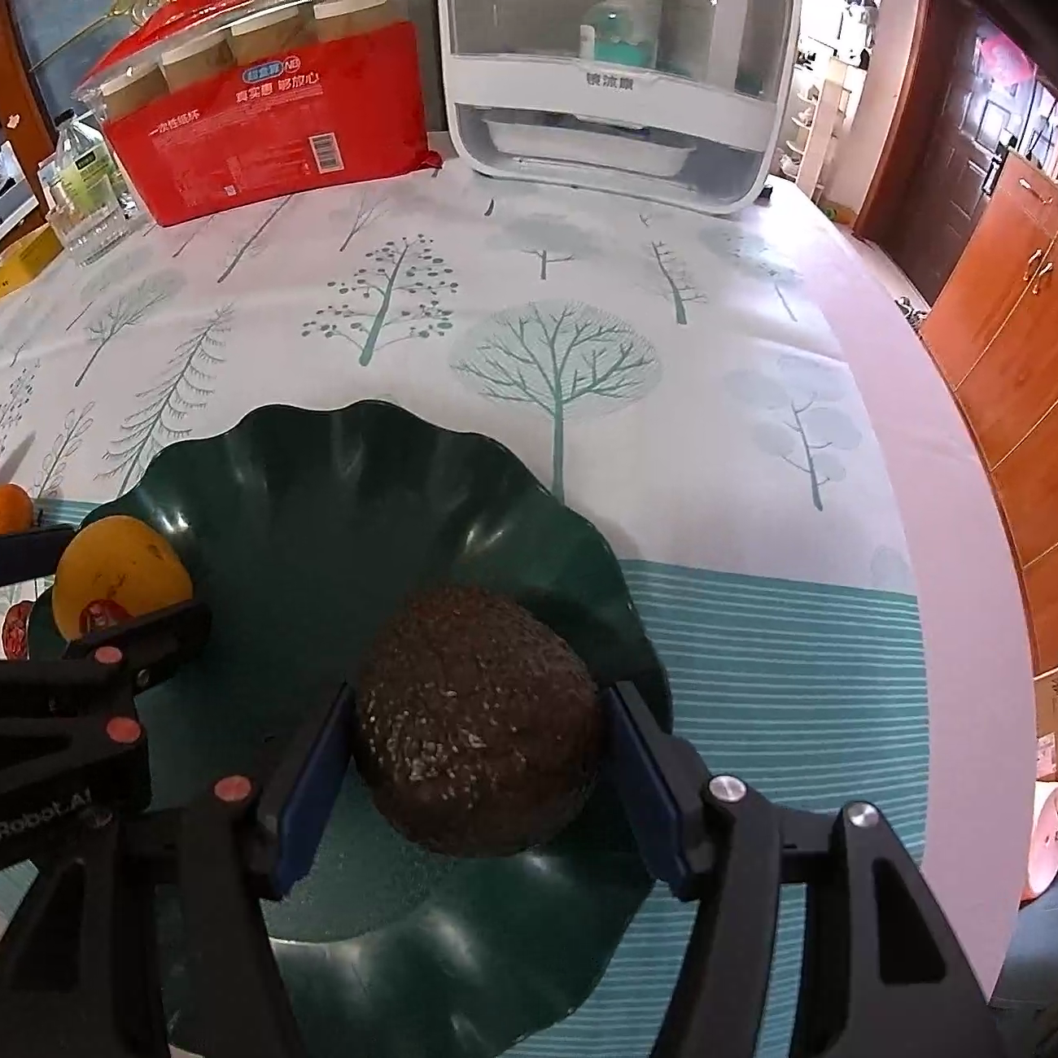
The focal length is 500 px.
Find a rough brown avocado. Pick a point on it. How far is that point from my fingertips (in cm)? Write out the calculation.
Where the fingertips would meet: pixel (481, 696), depth ~ 12.9 cm
Rough brown avocado: pixel (478, 751), depth ~ 9.4 cm
Forward = object depth - fingertip depth = 9.4 - 12.9 = -3.5 cm
Right of the fingertips ~ -0.1 cm
Down from the fingertips ~ 0.1 cm
Distance = sqrt(forward**2 + right**2 + down**2) = sqrt((-3.5)**2 + (-0.1)**2 + 0.1**2) = 3.5 cm
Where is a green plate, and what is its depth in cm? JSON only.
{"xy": [306, 523], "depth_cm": 17.6}
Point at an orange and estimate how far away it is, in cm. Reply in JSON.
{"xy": [116, 560], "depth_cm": 12.7}
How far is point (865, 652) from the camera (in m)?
0.153
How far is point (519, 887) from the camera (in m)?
0.117
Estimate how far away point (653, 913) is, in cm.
12.3
